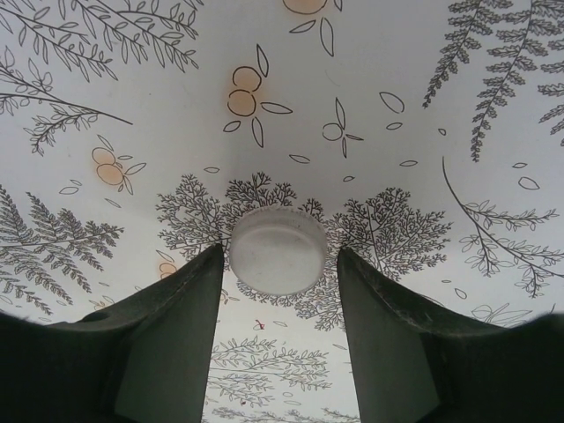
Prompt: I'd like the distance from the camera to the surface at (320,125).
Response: 11.6 cm.

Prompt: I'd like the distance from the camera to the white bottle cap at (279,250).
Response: 13.6 cm.

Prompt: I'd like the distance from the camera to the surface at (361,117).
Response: 11.3 cm.

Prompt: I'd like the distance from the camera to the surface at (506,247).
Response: 14.0 cm.

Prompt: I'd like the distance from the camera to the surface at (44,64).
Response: 11.1 cm.

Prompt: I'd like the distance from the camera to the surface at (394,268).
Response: 15.1 cm.

